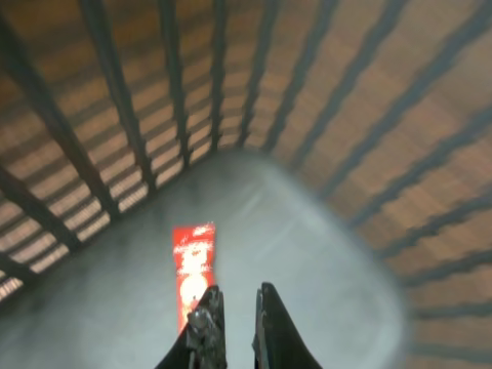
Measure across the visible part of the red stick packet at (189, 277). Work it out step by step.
Real size ~ 2.9 cm
Edges: (176, 277), (213, 277)
Size in the image = 213 - 176 = 37 px
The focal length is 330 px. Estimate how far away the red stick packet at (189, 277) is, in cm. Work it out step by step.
Depth = focal length * real size / size in the image = 330 * 2.9 / 37 = 25.9 cm
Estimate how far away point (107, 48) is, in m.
0.157
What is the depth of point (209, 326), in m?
0.071
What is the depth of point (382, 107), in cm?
20.0
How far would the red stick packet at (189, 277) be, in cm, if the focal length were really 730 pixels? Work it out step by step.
Depth = focal length * real size / size in the image = 730 * 2.9 / 37 = 57.2 cm
